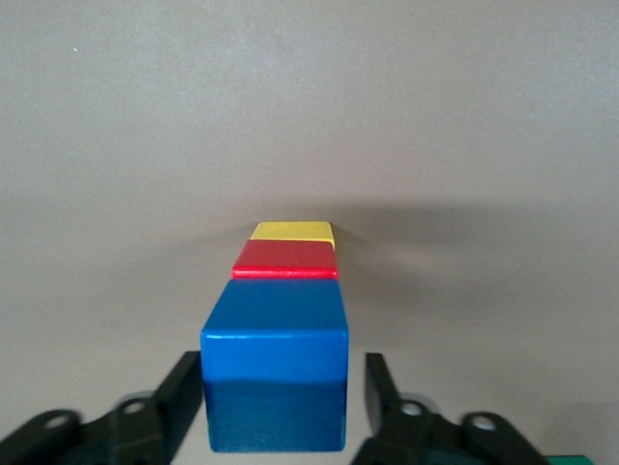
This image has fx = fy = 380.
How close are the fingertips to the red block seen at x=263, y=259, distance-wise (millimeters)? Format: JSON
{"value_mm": 52}
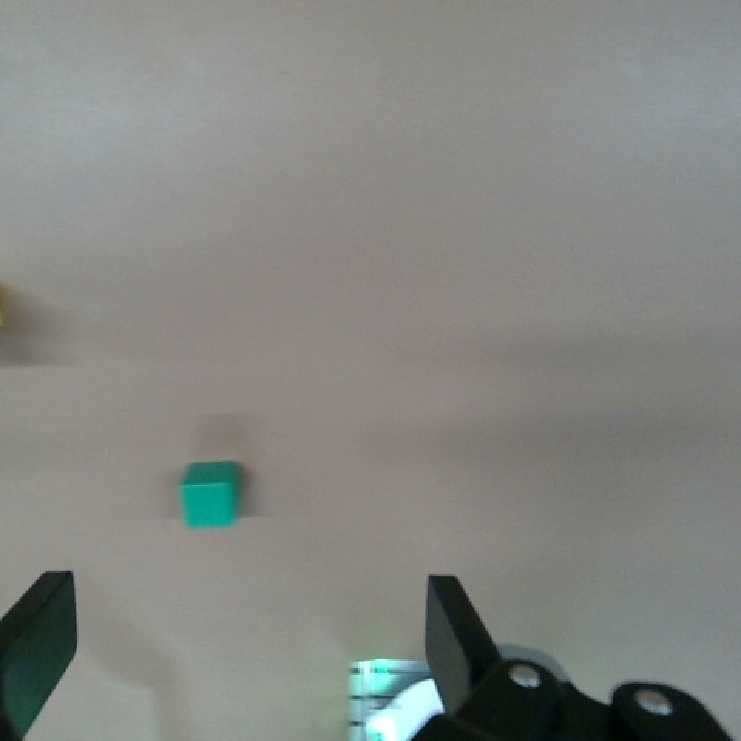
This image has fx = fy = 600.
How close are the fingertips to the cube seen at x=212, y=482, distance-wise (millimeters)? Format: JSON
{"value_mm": 426}
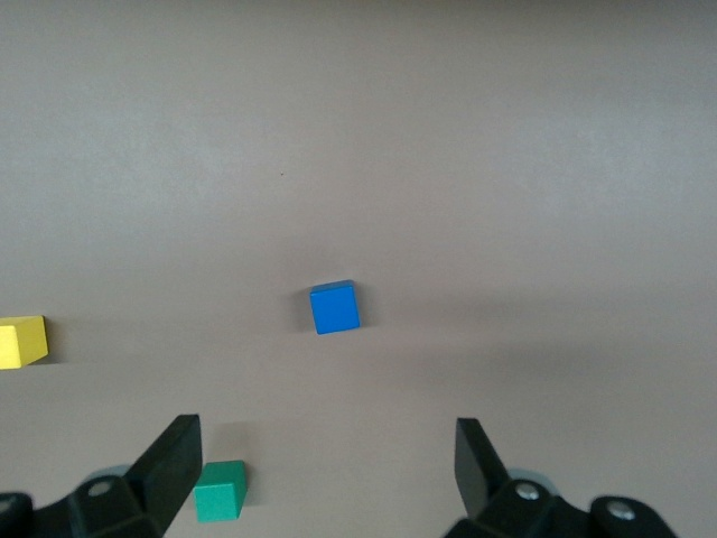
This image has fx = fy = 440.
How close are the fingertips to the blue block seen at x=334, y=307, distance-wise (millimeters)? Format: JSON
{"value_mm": 330}
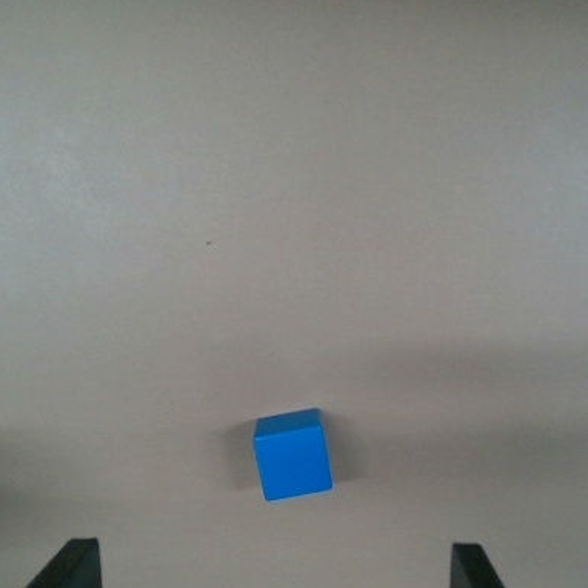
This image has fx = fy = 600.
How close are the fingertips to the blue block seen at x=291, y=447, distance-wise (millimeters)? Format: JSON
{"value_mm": 260}
